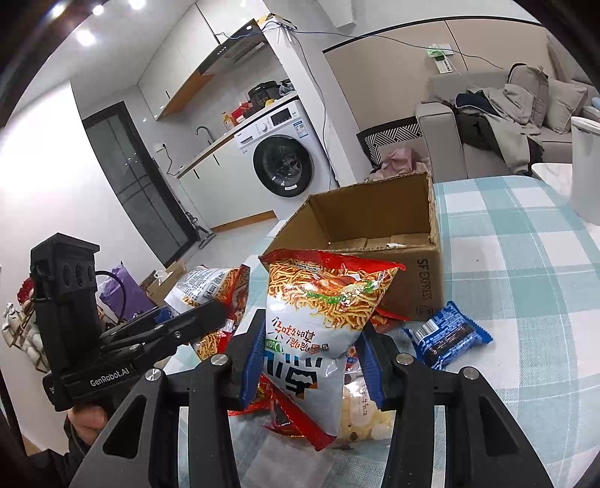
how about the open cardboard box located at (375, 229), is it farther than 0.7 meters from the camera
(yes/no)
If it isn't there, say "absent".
no

